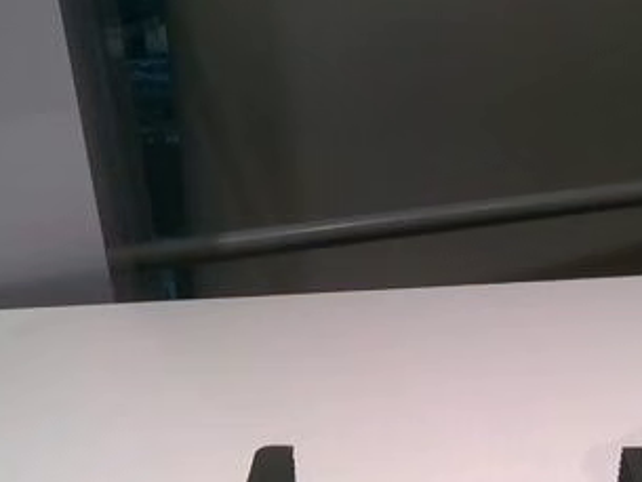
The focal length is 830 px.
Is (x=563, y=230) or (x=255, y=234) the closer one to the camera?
(x=255, y=234)

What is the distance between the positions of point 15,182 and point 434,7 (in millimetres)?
453

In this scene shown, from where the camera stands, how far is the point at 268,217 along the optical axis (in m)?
0.829

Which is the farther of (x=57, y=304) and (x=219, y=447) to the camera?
(x=57, y=304)

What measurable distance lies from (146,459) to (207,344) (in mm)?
95

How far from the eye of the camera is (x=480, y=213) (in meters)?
0.672

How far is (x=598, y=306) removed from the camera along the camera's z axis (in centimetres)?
41.9

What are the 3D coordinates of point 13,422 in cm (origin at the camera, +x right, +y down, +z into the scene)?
(-13.0, 7.7, 36.6)

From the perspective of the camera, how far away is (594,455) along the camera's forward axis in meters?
0.304

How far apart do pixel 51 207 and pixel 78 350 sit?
8.7 centimetres

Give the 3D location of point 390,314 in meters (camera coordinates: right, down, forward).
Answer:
(0.037, 0.039, 0.432)

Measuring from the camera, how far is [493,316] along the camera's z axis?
16.48 inches

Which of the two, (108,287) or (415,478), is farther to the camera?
(108,287)

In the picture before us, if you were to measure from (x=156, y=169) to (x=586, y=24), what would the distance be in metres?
0.438

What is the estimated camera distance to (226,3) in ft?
2.469

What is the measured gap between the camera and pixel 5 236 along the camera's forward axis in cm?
46.5

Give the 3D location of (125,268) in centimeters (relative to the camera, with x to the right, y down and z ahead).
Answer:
(-12.3, 1.8, 54.3)

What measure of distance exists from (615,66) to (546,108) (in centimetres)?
8.2

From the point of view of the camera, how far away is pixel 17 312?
18.35 inches

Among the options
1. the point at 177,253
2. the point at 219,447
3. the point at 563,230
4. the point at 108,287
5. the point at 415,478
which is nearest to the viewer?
the point at 415,478

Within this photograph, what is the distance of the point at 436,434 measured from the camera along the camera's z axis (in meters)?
0.328

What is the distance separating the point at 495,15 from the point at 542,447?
21.86 inches

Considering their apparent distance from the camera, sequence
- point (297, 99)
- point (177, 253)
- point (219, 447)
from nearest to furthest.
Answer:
point (219, 447)
point (177, 253)
point (297, 99)
